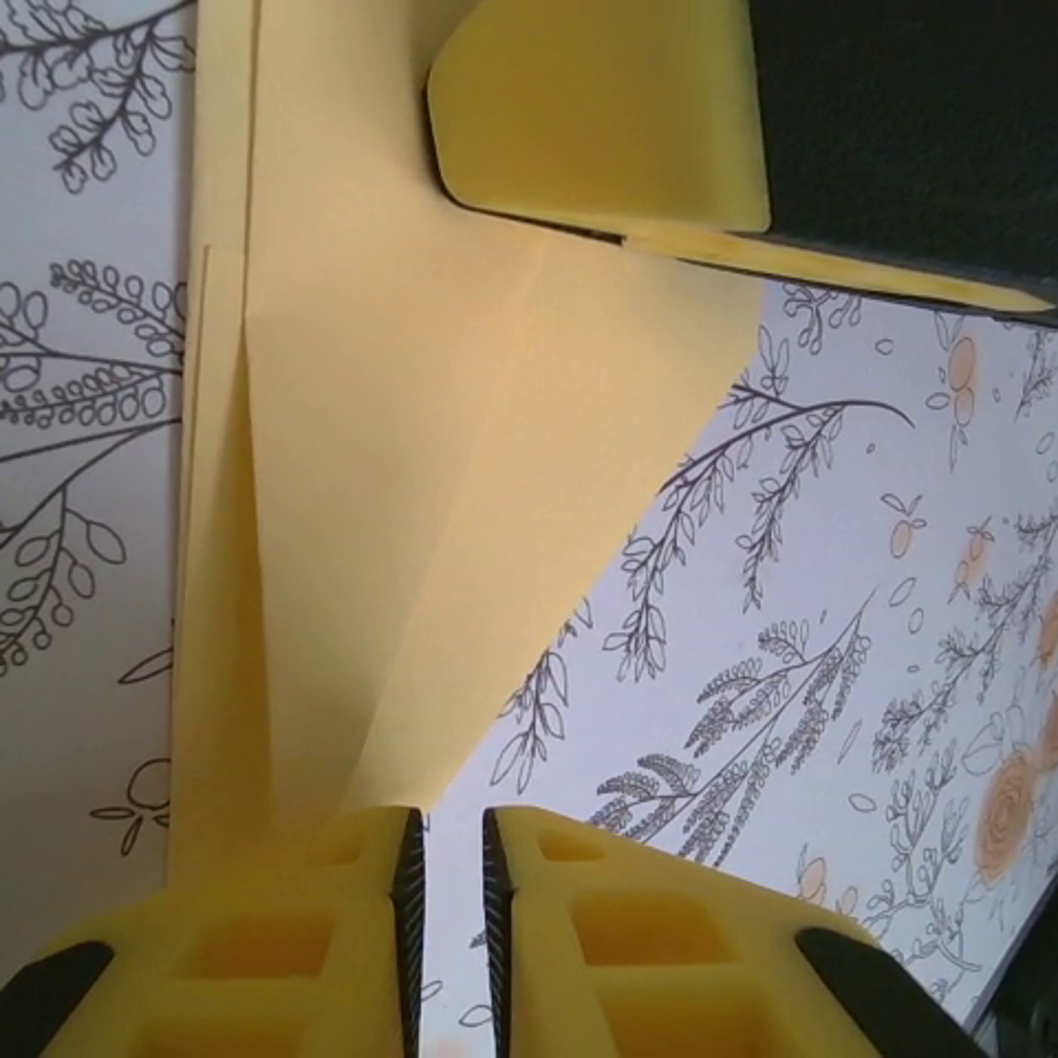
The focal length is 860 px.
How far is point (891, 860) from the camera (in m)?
0.201
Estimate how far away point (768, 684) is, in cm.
15.7
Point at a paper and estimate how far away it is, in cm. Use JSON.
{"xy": [461, 369], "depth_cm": 10.4}
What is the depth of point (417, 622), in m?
0.106
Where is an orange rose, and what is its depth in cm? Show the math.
Position in the image: (1006, 814)
Edge pixels: (985, 883), (1023, 754)
Span in the image = √((1023 - 985)² + (883 - 754)²) = 134 px
Actual span ≈ 3.9 cm
Depth = focal length × actual span / span in the image = 860 × 3.9 / 134 = 25.0 cm
